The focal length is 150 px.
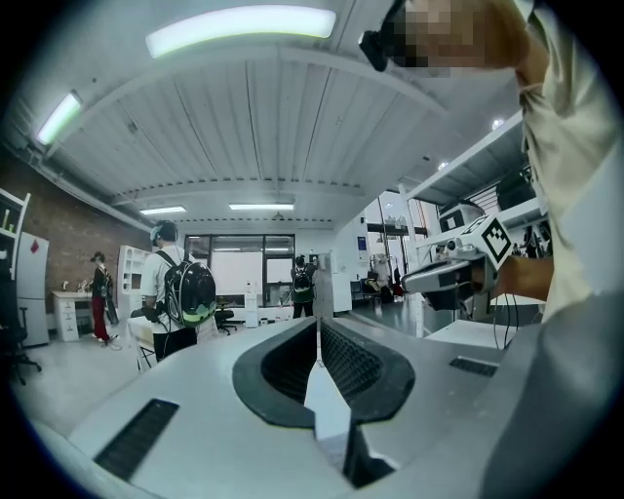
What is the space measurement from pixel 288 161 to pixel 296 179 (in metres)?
0.474

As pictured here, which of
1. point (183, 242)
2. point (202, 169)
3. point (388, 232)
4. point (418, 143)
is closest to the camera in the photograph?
point (418, 143)

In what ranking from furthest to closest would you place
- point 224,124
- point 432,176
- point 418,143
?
point 418,143 > point 224,124 > point 432,176

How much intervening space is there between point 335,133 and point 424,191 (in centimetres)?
128.6

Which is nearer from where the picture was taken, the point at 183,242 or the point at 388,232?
the point at 183,242

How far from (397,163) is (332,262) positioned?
2.771 m

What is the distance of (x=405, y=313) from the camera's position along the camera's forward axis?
9.882 feet

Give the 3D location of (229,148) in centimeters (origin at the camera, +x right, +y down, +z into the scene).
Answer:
(-116.9, -135.1, 161.1)

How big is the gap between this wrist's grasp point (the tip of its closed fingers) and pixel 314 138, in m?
2.127

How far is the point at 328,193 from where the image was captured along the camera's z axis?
2617mm

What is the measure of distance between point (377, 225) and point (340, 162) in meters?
3.903

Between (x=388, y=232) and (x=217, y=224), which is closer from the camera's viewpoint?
(x=217, y=224)

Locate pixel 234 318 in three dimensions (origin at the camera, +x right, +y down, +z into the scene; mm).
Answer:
(-2203, 1923, 3480)

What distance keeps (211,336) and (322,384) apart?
166.7cm

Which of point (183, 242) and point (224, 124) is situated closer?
point (224, 124)

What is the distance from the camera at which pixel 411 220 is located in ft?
3.687

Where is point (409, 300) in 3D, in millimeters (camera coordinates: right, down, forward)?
(3017, 1719, 4145)

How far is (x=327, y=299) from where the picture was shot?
149.64 inches

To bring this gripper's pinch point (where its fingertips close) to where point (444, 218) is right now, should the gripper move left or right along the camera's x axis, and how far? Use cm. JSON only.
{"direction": "right", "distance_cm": 104.0}

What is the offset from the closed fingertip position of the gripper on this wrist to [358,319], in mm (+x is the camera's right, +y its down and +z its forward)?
(971, 1592, 3000)

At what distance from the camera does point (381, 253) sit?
482.9cm

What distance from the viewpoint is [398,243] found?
5511mm

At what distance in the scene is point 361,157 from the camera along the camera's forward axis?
1.973 metres

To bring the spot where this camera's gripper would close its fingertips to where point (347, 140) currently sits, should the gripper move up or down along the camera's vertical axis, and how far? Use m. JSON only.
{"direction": "up", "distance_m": 1.479}

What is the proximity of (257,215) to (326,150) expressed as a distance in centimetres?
271.6

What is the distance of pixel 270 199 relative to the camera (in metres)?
3.058

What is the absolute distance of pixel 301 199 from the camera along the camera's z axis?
3.181 metres
